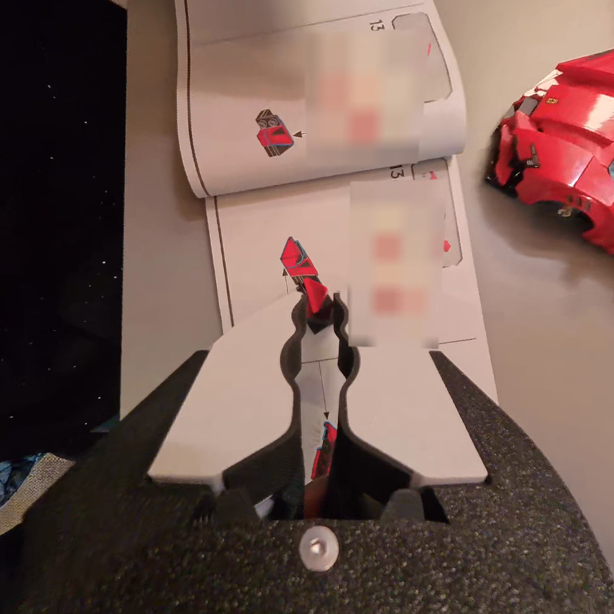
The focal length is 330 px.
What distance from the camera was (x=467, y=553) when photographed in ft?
0.15

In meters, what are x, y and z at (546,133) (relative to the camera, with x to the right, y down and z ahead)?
(0.102, -0.074, 0.139)

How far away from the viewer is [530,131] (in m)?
0.14

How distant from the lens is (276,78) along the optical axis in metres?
0.17

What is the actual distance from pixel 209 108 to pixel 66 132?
3.63 inches

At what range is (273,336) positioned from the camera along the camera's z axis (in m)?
0.10

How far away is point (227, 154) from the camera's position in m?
0.16

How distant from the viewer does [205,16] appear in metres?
0.18

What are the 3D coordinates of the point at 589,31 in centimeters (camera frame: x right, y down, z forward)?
(13.8, -13.3, 16.0)

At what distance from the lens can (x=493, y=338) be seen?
0.15 metres

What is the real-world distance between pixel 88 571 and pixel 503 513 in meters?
0.07

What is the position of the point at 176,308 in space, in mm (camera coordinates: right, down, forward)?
(-66, 1, 176)

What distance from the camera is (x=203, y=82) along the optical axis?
0.17 m

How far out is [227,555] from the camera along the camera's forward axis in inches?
1.91

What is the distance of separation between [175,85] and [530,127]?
17.7 centimetres

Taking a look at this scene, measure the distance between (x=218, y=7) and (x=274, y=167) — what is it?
10.0 centimetres

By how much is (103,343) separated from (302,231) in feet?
0.52

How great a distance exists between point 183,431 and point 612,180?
175 millimetres
